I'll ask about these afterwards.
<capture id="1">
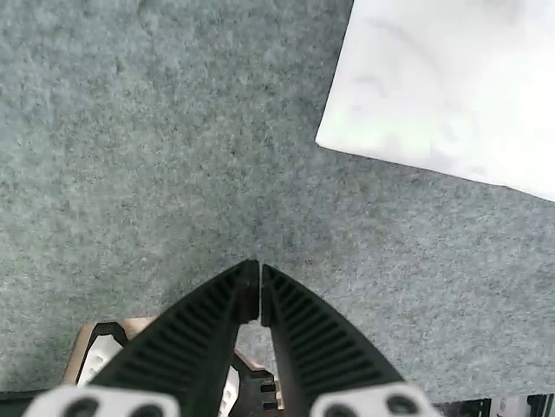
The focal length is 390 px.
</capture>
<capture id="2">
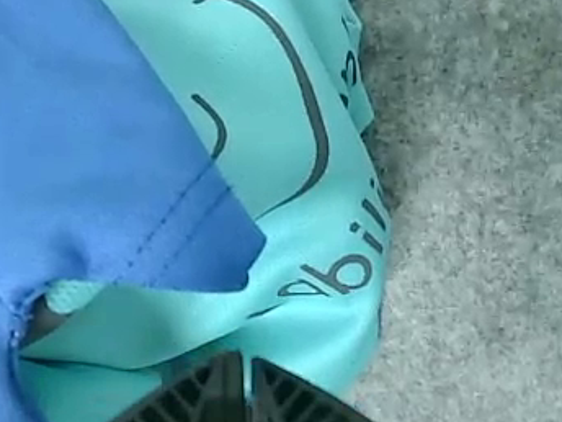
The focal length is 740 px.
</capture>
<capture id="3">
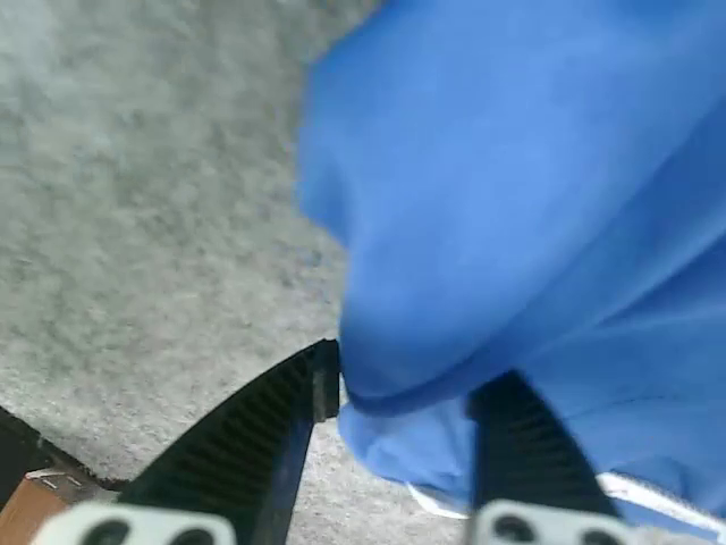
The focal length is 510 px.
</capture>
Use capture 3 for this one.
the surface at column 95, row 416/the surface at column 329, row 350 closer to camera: The surface at column 329, row 350.
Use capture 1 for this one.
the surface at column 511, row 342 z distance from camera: 27.0 centimetres.
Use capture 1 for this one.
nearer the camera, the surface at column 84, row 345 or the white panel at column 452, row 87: The white panel at column 452, row 87.
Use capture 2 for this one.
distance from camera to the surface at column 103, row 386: 18.4 centimetres.
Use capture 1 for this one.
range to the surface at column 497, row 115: 20.0 centimetres.
